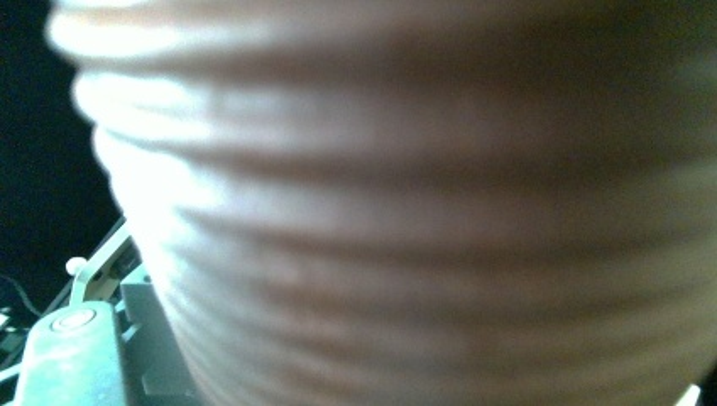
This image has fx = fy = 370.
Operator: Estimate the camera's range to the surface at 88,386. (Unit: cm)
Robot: 5.5 cm.
